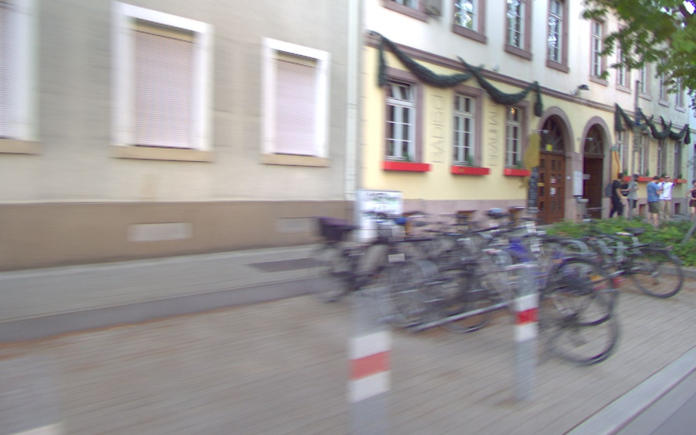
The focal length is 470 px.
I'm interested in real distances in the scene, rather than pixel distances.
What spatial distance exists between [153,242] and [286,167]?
2.78m

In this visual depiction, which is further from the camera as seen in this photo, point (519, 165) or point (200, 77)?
point (519, 165)

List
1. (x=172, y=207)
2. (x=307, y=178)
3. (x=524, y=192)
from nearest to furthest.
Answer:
(x=172, y=207) < (x=307, y=178) < (x=524, y=192)

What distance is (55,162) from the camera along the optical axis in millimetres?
6728

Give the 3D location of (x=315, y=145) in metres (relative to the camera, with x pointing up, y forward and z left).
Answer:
(1.42, 9.68, 0.67)

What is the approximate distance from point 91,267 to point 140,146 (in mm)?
1908

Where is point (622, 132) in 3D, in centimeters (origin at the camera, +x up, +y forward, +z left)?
(344, 1959, -1160)

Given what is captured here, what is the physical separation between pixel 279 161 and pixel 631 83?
1724 centimetres

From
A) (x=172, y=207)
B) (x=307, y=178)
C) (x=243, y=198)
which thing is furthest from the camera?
(x=307, y=178)

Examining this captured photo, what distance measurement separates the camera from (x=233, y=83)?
326 inches

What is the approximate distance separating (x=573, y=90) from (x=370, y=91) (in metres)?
9.43

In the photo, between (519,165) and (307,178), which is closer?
(307,178)

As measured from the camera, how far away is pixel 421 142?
11469mm

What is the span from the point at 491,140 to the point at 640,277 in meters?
7.07

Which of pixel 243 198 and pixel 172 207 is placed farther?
pixel 243 198

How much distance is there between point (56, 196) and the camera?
22.1 ft

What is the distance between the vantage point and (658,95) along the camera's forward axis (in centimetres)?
2108

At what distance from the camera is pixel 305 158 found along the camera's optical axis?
9.31 meters

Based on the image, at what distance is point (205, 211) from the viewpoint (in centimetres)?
810

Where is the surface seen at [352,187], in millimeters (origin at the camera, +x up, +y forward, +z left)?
(625, 10050, -90)

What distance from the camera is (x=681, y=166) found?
2408cm

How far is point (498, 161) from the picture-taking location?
1355 cm

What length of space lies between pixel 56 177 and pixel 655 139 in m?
23.3
